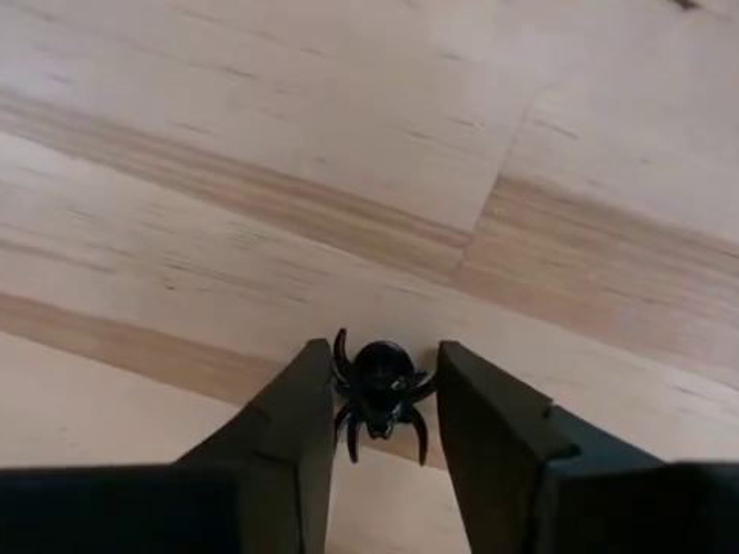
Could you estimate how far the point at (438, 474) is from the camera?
Seen from the camera, the point at (438, 474) lies at a depth of 12.1 centimetres.
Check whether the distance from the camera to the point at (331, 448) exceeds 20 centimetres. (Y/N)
N
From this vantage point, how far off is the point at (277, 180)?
The z-distance from the camera to the point at (277, 180) is 9.8 centimetres.
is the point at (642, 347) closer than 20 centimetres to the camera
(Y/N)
Y
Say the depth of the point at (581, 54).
The range from the camera to the point at (581, 54) is 9.3 centimetres.
